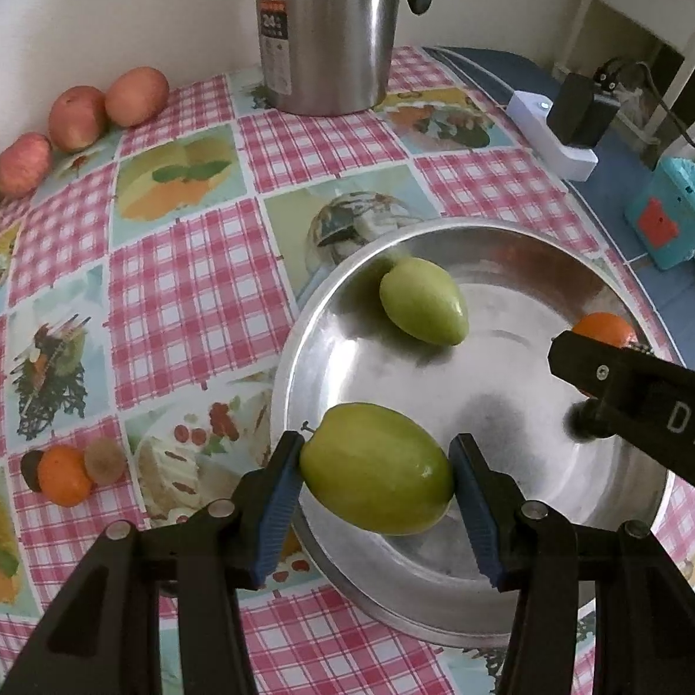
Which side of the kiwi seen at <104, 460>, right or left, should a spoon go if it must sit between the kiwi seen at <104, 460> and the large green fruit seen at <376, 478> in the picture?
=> right
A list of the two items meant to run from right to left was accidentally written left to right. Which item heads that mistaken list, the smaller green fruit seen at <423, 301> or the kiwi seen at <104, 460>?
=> the kiwi
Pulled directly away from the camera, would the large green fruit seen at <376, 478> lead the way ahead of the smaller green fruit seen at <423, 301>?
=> no
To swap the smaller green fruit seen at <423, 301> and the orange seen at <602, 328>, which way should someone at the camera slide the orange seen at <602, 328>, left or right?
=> left
